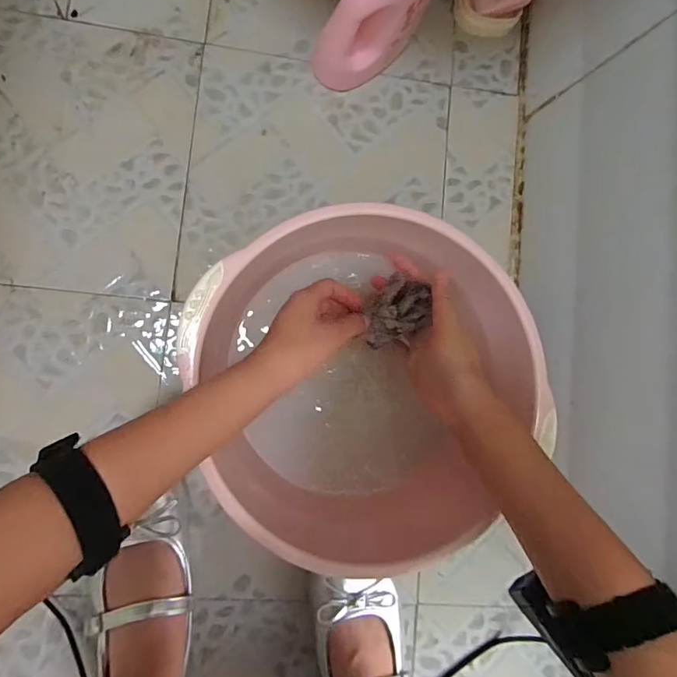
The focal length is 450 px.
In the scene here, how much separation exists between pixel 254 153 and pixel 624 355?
407mm

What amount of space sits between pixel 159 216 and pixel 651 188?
456 mm

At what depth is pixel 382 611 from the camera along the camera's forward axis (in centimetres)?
48.6

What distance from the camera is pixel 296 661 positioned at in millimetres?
511

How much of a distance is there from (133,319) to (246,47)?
1.102ft

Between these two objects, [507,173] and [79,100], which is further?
[507,173]

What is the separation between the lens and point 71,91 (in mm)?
432

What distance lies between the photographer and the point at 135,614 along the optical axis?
423mm

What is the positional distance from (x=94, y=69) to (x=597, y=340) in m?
0.579

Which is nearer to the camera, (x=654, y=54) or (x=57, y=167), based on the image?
(x=654, y=54)

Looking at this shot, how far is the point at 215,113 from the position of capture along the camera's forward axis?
466mm

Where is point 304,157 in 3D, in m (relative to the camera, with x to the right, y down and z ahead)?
(-0.040, -0.210, 0.488)

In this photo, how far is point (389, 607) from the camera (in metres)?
0.494

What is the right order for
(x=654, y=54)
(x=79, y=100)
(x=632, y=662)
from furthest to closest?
(x=79, y=100), (x=654, y=54), (x=632, y=662)

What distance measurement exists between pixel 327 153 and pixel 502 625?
558 mm

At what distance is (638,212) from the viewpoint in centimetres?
38.1

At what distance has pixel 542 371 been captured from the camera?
41.4 centimetres

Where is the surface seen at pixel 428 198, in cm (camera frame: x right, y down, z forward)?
(10.5, -17.0, 52.0)

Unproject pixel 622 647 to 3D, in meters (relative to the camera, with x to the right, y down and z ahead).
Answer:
(0.164, 0.175, 0.301)

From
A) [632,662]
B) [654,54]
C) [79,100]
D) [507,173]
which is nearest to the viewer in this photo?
[632,662]

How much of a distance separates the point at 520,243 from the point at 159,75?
45.9 centimetres

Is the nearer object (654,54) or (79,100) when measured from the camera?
(654,54)

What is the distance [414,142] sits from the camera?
0.514 meters
